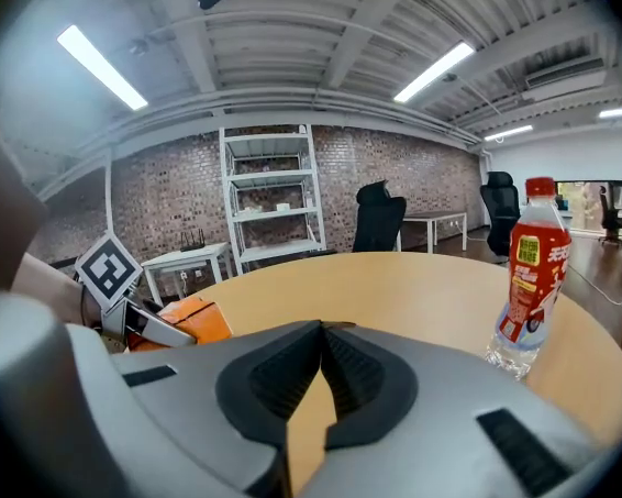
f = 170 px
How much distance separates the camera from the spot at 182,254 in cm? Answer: 139
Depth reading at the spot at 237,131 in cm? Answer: 193
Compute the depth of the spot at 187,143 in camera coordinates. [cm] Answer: 175
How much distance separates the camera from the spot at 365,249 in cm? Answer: 115
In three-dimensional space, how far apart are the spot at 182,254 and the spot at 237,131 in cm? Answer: 177
